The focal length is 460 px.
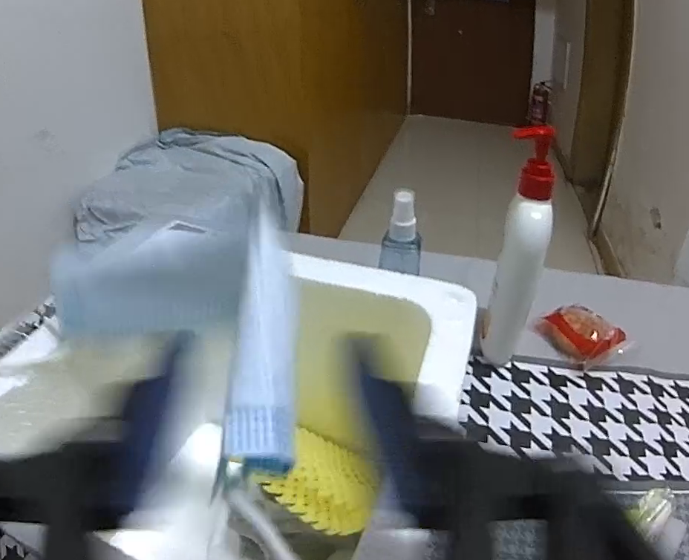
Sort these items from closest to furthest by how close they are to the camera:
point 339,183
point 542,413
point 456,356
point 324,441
point 456,356, point 324,441, point 542,413, point 339,183

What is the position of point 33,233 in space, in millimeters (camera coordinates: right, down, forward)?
(-873, -113, 1069)

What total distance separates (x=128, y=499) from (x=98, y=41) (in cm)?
148.2

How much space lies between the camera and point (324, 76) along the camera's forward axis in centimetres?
148.7

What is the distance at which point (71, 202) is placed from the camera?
1193mm

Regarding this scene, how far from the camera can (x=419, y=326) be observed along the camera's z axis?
0.201m

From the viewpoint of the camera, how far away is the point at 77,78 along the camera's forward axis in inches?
42.55

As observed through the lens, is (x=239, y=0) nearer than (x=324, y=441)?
No

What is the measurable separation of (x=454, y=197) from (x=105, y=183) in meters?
1.801

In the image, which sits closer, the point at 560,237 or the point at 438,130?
the point at 560,237

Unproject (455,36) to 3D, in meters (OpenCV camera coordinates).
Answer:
(0.982, -1.928, 3.270)

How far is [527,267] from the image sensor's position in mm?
332

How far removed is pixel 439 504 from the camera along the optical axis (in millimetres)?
70

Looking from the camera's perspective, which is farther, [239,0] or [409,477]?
[239,0]

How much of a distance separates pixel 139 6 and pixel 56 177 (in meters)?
0.687

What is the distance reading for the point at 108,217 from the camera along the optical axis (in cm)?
115.9

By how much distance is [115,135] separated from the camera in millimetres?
1315

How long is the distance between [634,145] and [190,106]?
179.5cm

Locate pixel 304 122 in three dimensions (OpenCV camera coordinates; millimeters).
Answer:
(-122, -501, 1395)

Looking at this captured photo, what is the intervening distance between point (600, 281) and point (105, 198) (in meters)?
1.244

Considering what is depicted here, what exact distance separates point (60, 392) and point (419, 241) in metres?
0.307

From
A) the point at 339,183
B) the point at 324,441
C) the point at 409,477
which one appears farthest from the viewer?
the point at 339,183

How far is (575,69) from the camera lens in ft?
8.054
